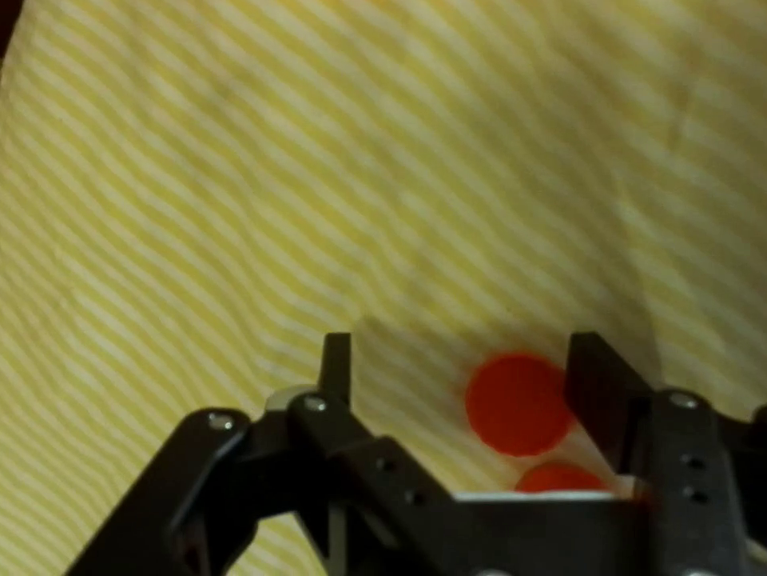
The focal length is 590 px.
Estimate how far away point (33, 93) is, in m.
0.215
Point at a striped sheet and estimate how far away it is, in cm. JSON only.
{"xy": [462, 178], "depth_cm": 16.7}
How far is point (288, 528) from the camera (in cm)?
20.8
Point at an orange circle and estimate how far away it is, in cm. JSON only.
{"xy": [515, 405], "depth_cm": 17.1}
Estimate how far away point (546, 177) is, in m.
0.159
